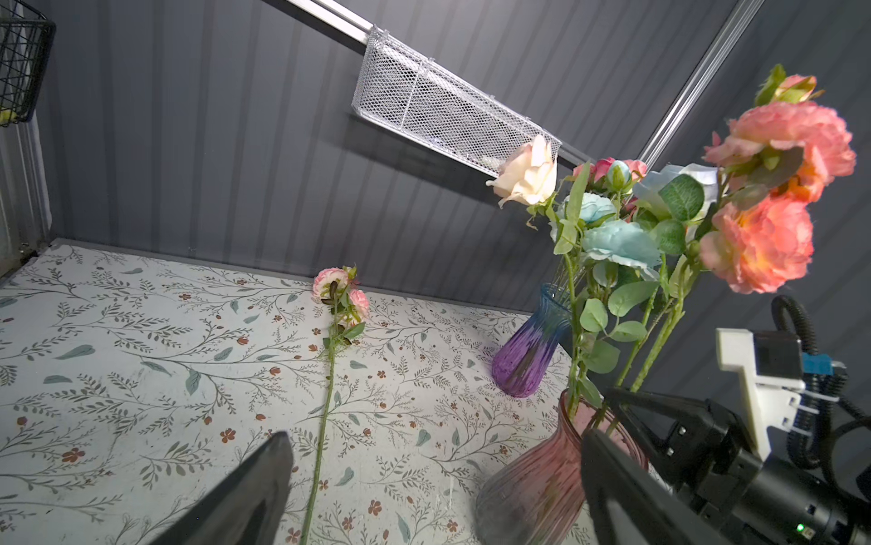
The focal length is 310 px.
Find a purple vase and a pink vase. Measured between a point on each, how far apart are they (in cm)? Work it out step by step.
Purple vase: pixel (521, 360), depth ≈ 62.3 cm
Pink vase: pixel (530, 498), depth ≈ 34.8 cm
Difference across the image ≈ 10.0 cm
Depth difference = 62.3 − 34.8 = 27.5 cm
Distance = √(difference across the image² + depth difference²) = √(10.0² + 27.5²) = 29.3 cm
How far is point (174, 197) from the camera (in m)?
0.550
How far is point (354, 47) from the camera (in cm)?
52.0
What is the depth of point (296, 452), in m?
0.388
